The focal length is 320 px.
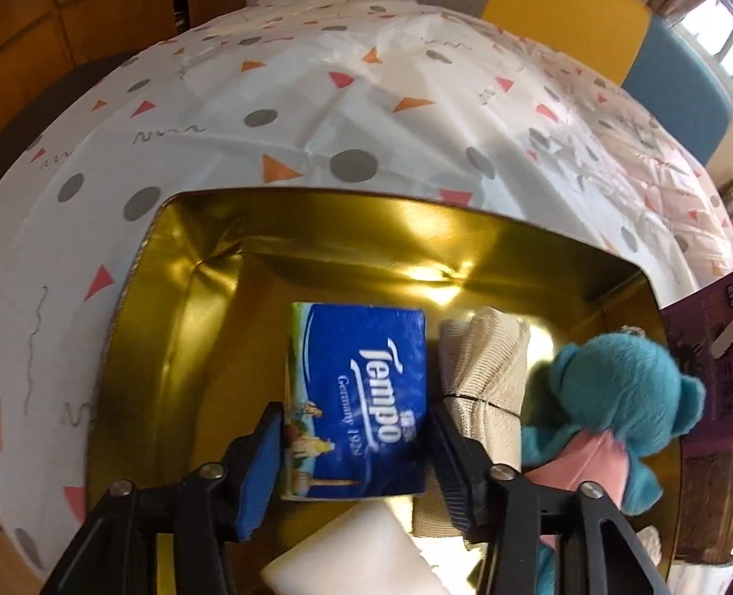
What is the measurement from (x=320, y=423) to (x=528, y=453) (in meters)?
0.104

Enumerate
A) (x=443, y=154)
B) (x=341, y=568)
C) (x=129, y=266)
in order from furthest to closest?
(x=443, y=154), (x=129, y=266), (x=341, y=568)

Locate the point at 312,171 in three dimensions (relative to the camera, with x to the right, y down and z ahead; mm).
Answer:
(-34, -82, 195)

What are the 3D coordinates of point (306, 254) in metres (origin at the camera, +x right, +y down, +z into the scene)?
(-0.031, -0.023, 0.164)

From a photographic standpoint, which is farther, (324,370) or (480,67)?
(480,67)

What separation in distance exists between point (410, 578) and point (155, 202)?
25.3cm

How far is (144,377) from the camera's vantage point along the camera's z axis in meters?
0.109

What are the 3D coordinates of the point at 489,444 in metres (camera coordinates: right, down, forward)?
(0.049, 0.057, 0.110)

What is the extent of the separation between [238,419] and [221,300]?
0.060 meters

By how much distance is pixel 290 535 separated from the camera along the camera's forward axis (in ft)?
0.353

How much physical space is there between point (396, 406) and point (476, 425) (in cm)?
3.4

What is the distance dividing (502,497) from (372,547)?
60 millimetres

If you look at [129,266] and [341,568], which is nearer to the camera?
[341,568]

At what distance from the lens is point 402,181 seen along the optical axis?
0.197 metres

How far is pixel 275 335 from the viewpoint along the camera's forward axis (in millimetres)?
147

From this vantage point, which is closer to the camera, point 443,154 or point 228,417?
point 228,417

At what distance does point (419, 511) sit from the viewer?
109mm

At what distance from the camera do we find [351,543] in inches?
3.50

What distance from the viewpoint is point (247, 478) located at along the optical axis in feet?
0.224

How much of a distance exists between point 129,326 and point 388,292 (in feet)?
0.403

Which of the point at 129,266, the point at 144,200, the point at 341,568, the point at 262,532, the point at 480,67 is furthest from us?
the point at 480,67

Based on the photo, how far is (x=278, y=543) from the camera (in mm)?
105

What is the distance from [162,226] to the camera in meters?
0.113
